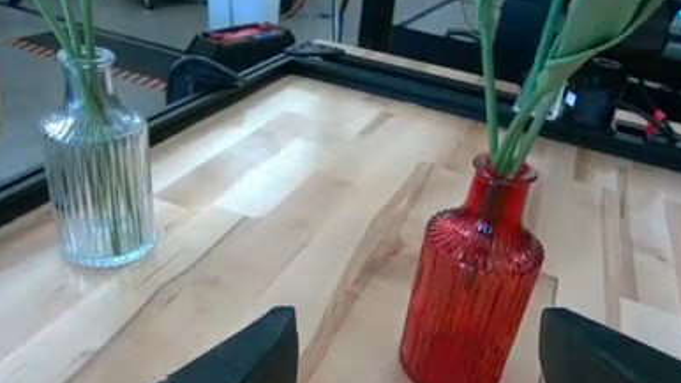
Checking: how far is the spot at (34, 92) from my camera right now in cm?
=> 280.7 cm
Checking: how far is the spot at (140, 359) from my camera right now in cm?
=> 30.2 cm
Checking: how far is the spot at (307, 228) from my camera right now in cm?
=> 43.2 cm
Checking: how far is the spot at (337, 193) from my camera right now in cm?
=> 48.4 cm
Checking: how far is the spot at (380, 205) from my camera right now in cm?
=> 47.4 cm
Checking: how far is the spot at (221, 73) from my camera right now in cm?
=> 62.3 cm
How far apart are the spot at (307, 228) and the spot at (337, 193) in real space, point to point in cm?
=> 6.3 cm
